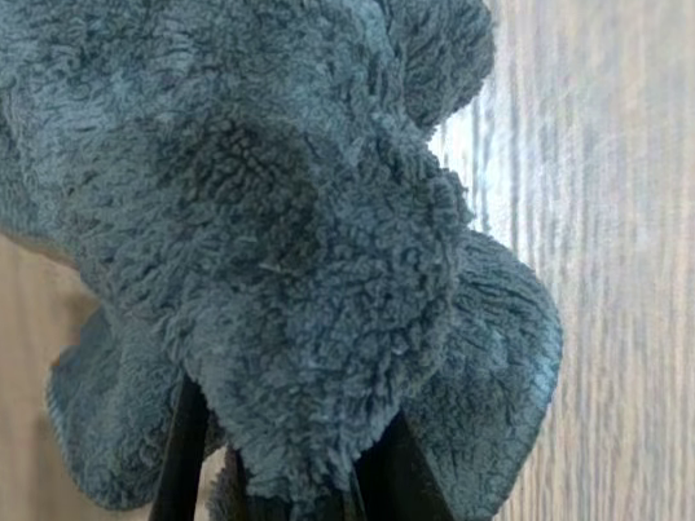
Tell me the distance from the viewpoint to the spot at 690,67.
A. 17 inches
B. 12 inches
B. 12 inches
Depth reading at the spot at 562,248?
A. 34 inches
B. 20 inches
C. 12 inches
C. 12 inches
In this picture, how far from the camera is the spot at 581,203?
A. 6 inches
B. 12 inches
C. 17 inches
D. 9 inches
B. 12 inches
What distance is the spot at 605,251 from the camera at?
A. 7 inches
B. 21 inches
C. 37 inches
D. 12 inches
D. 12 inches
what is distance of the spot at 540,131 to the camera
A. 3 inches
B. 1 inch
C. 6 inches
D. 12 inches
D. 12 inches
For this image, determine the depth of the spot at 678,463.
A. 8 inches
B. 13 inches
B. 13 inches
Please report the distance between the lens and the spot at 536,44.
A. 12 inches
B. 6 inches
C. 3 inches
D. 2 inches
A. 12 inches
